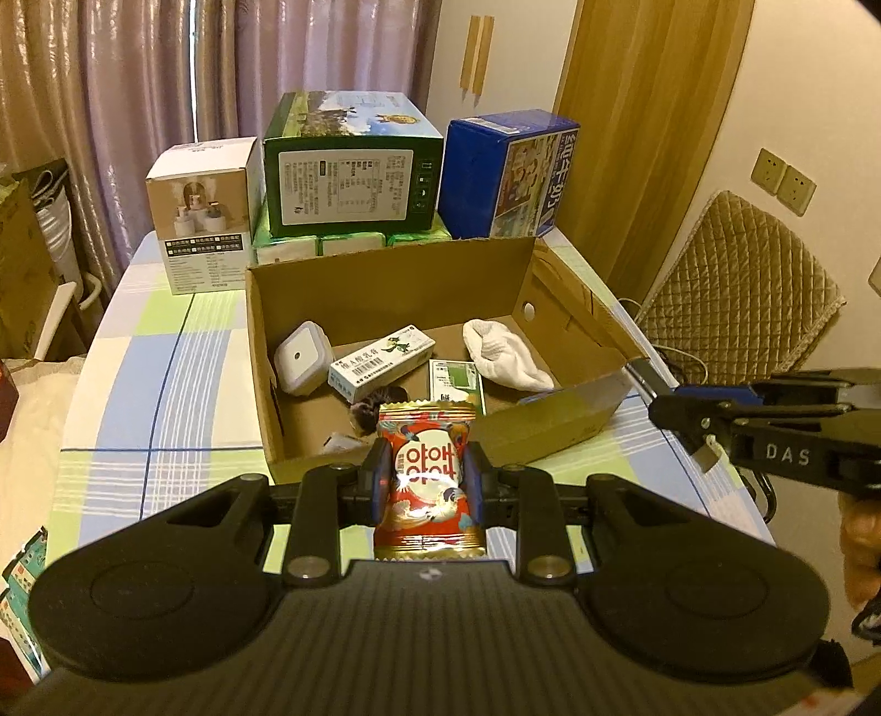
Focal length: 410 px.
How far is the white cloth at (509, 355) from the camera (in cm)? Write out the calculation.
True size ≈ 5.6 cm
Endpoints: (483, 376), (525, 343)
Size in the image = sqrt((525 - 483)^2 + (376 - 343)^2) = 53 px
Distance from the camera = focal length * true size / size in the image = 410 * 5.6 / 53 = 43.3 cm
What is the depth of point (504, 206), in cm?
54.6
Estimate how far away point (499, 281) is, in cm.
50.7
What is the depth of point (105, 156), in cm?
100.6
